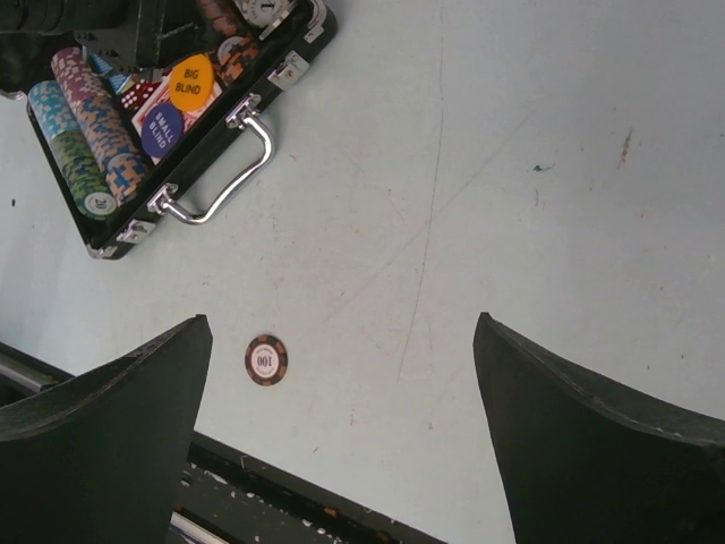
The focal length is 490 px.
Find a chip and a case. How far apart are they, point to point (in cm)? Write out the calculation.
Chip: pixel (265, 357), depth: about 38.9 cm
Case: pixel (2, 61), depth: about 47.5 cm
Offset in the image plane: about 38.7 cm
Depth offset = 47.5 - 38.9 = 8.6 cm
Total distance = sqrt(offset in the image plane^2 + depth offset^2) = sqrt(38.7^2 + 8.6^2) = 39.6 cm
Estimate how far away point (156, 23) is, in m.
0.28
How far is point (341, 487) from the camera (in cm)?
35.6
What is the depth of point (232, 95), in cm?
37.2
